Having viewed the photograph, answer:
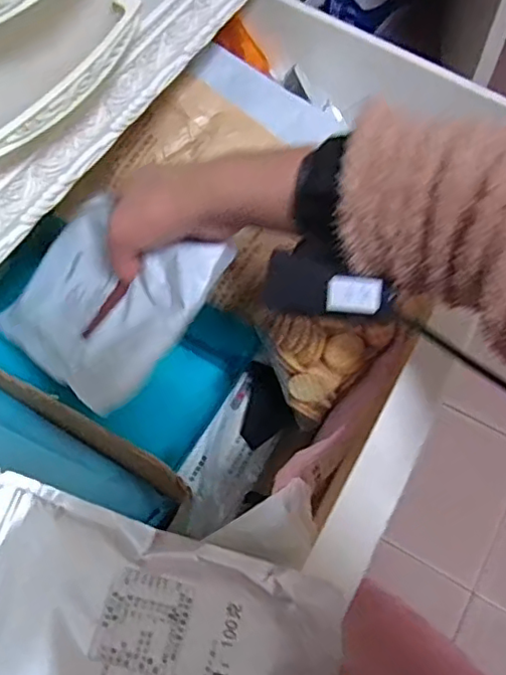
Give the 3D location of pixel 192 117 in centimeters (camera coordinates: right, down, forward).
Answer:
(-5.1, -18.5, 52.9)

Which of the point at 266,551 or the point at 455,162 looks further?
the point at 266,551

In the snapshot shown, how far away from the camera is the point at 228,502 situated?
488 millimetres

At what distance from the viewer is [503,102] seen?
499mm

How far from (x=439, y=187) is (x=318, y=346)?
191mm

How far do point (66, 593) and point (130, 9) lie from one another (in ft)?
1.035

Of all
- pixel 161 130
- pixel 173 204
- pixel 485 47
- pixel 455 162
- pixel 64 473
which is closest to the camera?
pixel 455 162

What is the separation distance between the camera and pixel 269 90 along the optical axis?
1.770 ft

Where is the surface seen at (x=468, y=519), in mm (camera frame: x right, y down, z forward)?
(406, 343, 1143)

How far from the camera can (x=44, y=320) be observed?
45.6 centimetres

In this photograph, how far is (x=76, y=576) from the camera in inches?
9.54

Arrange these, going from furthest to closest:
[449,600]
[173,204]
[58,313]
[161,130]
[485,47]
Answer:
1. [485,47]
2. [449,600]
3. [161,130]
4. [58,313]
5. [173,204]

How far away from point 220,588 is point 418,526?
1028 mm

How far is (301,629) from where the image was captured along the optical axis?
262 millimetres

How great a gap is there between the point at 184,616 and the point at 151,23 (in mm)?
351

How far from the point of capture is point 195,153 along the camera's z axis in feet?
1.715

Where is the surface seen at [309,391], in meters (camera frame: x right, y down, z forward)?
(0.042, 0.041, 0.459)

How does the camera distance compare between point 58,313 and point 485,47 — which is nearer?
point 58,313

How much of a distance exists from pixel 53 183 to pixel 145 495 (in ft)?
0.666

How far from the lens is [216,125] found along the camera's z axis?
52.9 centimetres

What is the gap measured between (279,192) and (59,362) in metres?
0.199

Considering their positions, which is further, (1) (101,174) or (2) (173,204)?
(1) (101,174)

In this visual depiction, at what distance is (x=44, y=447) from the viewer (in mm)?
393
